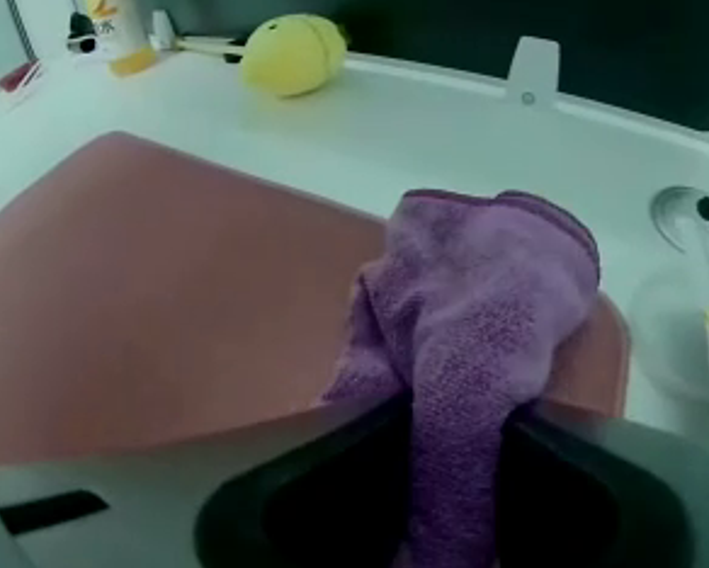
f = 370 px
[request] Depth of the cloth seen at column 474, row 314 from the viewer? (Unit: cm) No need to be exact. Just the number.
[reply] 10
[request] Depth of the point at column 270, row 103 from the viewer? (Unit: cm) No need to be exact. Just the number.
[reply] 30
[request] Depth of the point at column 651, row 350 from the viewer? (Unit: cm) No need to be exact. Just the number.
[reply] 12
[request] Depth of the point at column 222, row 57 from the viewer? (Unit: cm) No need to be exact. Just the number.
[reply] 41
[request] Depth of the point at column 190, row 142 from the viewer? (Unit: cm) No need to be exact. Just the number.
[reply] 28
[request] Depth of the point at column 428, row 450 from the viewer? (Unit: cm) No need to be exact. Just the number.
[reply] 10
